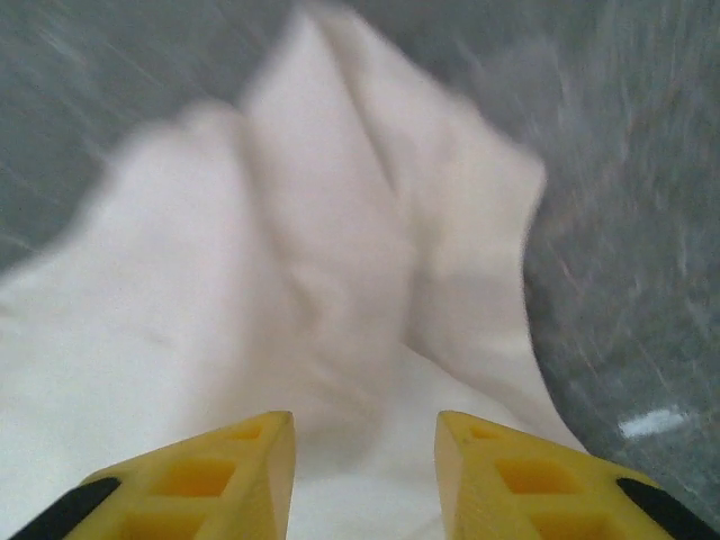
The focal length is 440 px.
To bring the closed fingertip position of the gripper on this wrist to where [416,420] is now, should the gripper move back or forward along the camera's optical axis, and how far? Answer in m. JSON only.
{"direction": "forward", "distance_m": 0.048}

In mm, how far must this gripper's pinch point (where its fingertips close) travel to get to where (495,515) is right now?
40

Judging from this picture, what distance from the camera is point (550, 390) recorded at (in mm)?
134

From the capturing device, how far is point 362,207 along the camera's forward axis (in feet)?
0.391

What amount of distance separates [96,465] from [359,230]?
10.7 cm

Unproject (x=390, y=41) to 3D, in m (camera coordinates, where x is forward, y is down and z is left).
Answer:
(0.130, -0.067, -0.008)

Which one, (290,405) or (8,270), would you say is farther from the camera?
(8,270)

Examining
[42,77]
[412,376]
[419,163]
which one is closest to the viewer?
[419,163]

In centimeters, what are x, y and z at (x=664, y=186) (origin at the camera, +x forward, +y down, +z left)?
(11.8, -2.2, -8.1)

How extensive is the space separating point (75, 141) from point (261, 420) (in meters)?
0.139

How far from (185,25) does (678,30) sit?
146 mm

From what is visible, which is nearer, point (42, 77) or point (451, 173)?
point (451, 173)

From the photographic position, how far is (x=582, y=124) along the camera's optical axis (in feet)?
0.397

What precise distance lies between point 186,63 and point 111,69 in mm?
30

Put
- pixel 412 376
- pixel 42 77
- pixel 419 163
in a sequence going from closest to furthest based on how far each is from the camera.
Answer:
pixel 419 163 → pixel 412 376 → pixel 42 77

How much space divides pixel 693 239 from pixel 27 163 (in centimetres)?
22.8

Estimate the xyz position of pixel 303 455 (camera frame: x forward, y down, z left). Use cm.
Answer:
(13.5, 5.8, 1.9)

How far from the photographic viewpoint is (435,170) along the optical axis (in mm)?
120

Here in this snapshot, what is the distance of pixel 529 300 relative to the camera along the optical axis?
0.131 metres

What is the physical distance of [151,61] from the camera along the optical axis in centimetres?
14.9

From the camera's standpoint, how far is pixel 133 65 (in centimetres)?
15.1

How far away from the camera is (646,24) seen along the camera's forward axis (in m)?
0.114

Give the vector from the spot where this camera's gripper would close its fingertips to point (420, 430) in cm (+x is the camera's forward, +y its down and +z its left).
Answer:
(4.9, 1.8, -1.8)

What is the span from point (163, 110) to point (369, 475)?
5.66 inches

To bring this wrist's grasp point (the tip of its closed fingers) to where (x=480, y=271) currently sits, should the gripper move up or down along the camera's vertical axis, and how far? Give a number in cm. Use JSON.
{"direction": "up", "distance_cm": 3.4}

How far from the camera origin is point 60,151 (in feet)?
0.537
